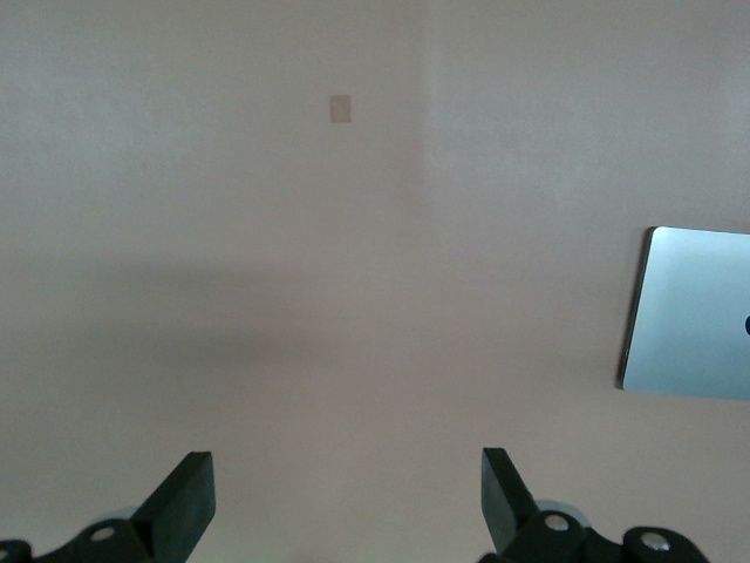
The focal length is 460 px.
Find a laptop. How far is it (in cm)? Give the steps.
Location: (688, 334)
Edge pixels: (684, 394), (696, 230)
Size in pixels = sqrt((696 - 684)^2 + (394 - 230)^2) = 164 px
Real size: about 21.0 cm
Distance from the camera = focal length * real size / size in pixels = 460 * 21.0 / 164 = 58.9 cm
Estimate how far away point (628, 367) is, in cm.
57.4
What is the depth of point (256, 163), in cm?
52.5
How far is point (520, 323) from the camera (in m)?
0.566
